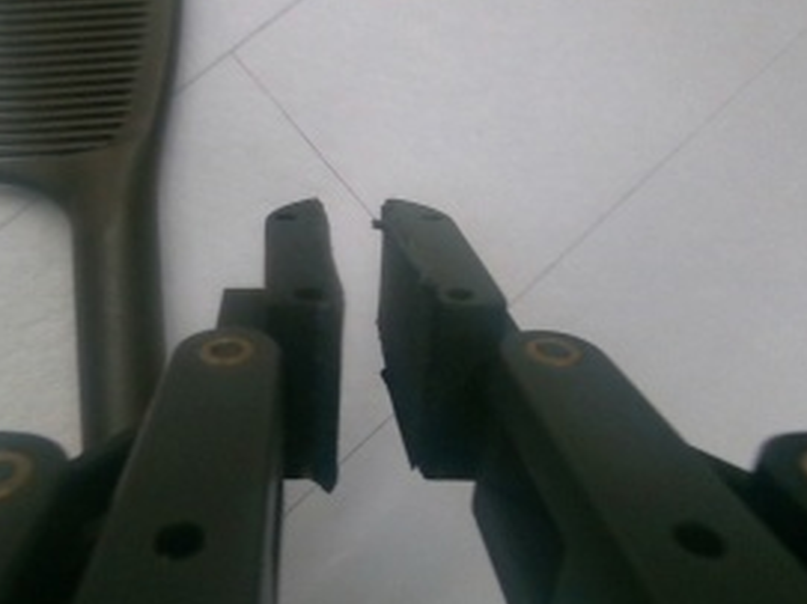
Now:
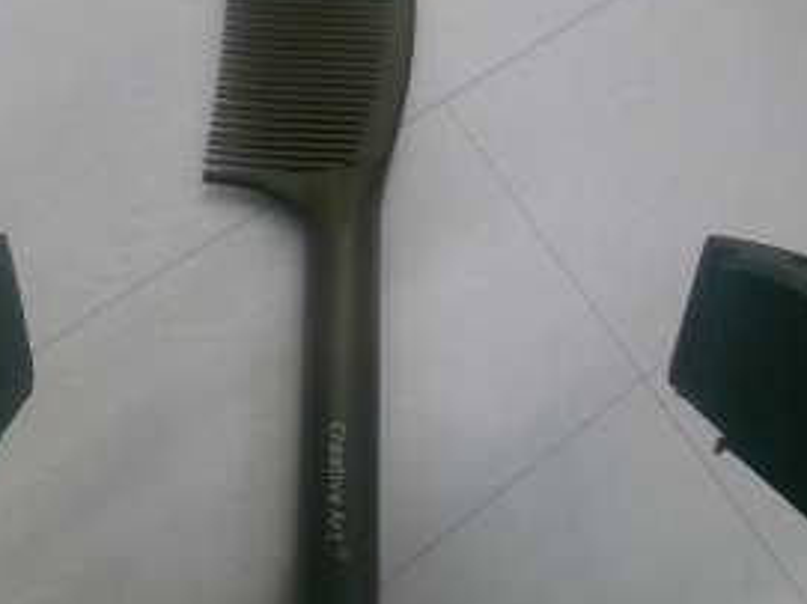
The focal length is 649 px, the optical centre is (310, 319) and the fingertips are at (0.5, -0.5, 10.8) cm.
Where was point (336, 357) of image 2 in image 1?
[108, 365]
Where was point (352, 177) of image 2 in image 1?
[118, 155]
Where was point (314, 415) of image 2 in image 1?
[93, 429]
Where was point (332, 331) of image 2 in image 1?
[103, 336]
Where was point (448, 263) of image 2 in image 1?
[246, 237]
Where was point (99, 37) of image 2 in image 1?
out of view
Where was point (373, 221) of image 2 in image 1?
[147, 204]
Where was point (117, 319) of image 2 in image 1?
out of view
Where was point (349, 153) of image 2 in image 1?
[113, 128]
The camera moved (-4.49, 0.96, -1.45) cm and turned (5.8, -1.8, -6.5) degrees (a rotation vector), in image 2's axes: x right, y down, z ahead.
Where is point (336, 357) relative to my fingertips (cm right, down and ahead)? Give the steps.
Same point in image 1: (108, 365)
Lens distortion: small
With the camera's turn undone = (108, 365) rotated by (-5.8, 1.8, 6.5) degrees = (121, 409)
Parallax in x = 121 - 336 = -215 px
Pixels from centre = 121 - 310 = -189 px
Depth = (focal length * move right - pixels from centre * move ahead) / parallax = (649 * (-4.49) - (-189) * (-1.45)) / (-215) = (-2914.01 - 274.05) / (-215) = -3188.06 / (-215) = 14.8 cm
Right of the camera = (x - centre x) * depth / focal length = (336 - 310) * 14.8 / 649 = 0.6 cm
Down from the camera = (y - centre y) * depth / focal length = (357 - 319) * 14.8 / 649 = 0.9 cm
Offset = (right, down, depth) - fingertips = (0.6, 0.9, 14.8) - (0.5, -0.5, 10.8) = (0.1, 1.4, 4.0) cm
Would closing now pinch that exact spot? no
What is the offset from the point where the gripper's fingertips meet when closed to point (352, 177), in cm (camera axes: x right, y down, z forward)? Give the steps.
Same point in image 1: (118, 155)
Lens distortion: small
With the camera's turn undone = (118, 155) rotated by (-5.8, 1.8, 6.5) degrees = (159, 206)
Parallax in x = 159 - 352 = -193 px
Pixels from centre = 159 - 310 = -151 px
Depth = (focal length * move right - pixels from centre * move ahead) / parallax = (649 * (-4.49) - (-151) * (-1.45)) / (-193) = (-2914.01 - 218.95) / (-193) = -3132.96 / (-193) = 16.2 cm
Right of the camera = (x - centre x) * depth / focal length = (352 - 310) * 16.2 / 649 = 1.0 cm
Down from the camera = (y - centre y) * depth / focal length = (177 - 319) * 16.2 / 649 = -3.5 cm
Offset = (right, down, depth) - fingertips = (1.0, -3.5, 16.2) - (0.5, -0.5, 10.8) = (0.5, -3.0, 5.4) cm
Would closing now pinch that exact spot? no
